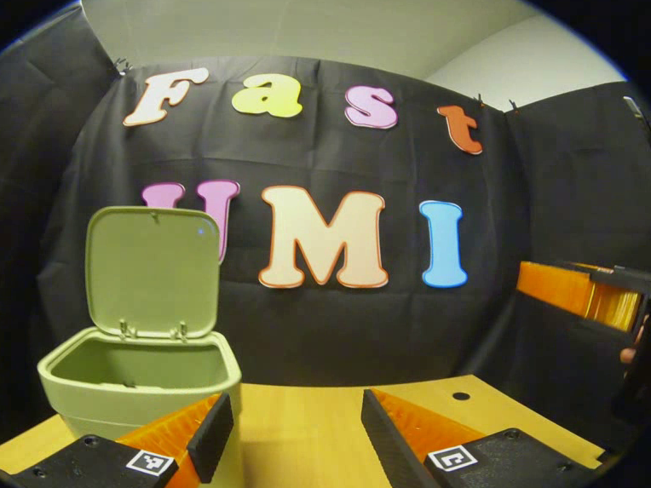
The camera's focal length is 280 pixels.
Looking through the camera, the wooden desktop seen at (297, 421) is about 46.6 cm away.
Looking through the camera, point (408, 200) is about 76.4 cm away.
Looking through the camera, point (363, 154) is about 76.9 cm away.
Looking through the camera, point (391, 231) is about 74.4 cm away.
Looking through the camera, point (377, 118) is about 80.3 cm away.
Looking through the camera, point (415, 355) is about 72.6 cm away.
